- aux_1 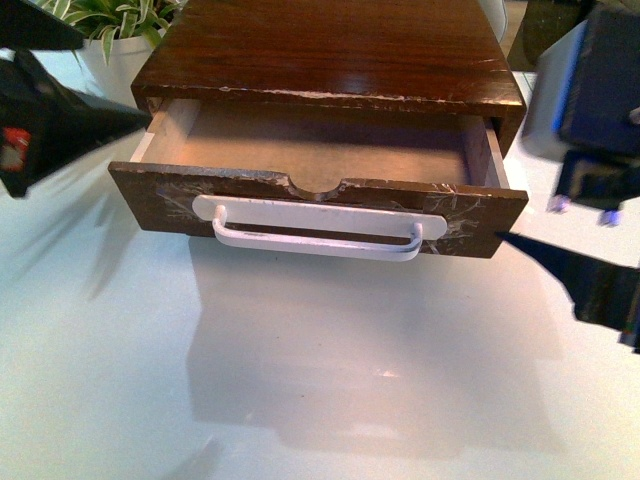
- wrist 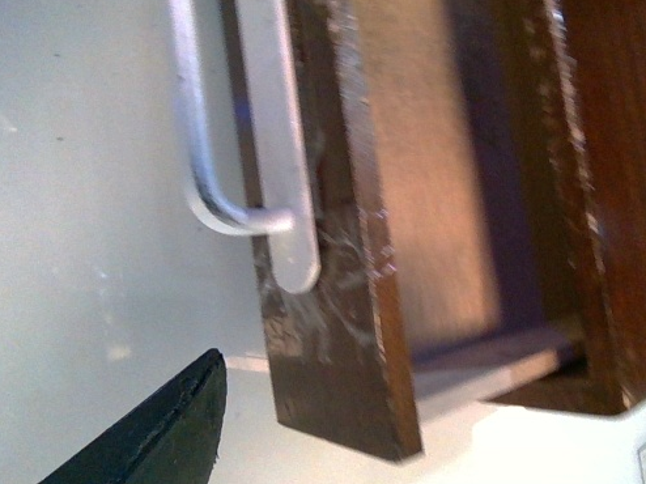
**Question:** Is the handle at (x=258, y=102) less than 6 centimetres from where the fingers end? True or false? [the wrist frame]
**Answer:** false

